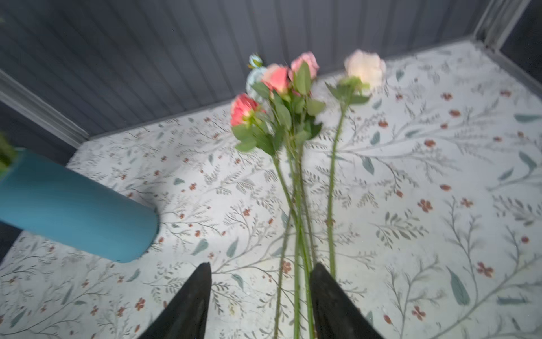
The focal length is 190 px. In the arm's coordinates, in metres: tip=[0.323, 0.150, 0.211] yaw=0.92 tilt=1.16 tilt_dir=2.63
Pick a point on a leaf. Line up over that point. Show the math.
Leaf: at (458, 287)
Spot straight below the gripper: (304, 306)
Gap right in the image ≈ 0.171 m
Gap up in the image ≈ 0.010 m
Image right, in the arm's axes = (cos(yaw), sin(yaw)) = (cos(0.92), sin(0.92)) = (0.606, 0.796)
Image up, in the arm's axes = (-sin(yaw), cos(yaw)) = (-0.796, 0.606)
Move = gap right × image right + gap up × image up = 0.171 × (0.606, 0.796) + 0.010 × (-0.796, 0.606) = (0.096, 0.142) m
New position = tip + move = (0.323, 0.150) + (0.096, 0.142) = (0.419, 0.292) m
Distance to move = √(0.096² + 0.142²) = 0.171 m
Lined up to begin with (within 0.02 m)? 0.171 ≥ 0.02, so no
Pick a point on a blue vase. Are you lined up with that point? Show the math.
Blue vase: at (53, 202)
Spot straight below the gripper: (304, 306)
Gap right in the image ≈ -0.272 m
Gap up in the image ≈ 0.093 m
Image right, in the arm's axes = (cos(yaw), sin(yaw)) = (cos(0.92), sin(0.92)) = (0.606, 0.796)
Image up, in the arm's axes = (-sin(yaw), cos(yaw)) = (-0.796, 0.606)
Move = gap right × image right + gap up × image up = -0.272 × (0.606, 0.796) + 0.093 × (-0.796, 0.606) = (-0.239, -0.160) m
New position = tip + move = (0.323, 0.150) + (-0.239, -0.160) = (0.084, -0.010) m
Distance to move = √((-0.239)² + (-0.160)²) = 0.288 m
Lined up (within 0.02 m)? 0.288 ≥ 0.02, so no
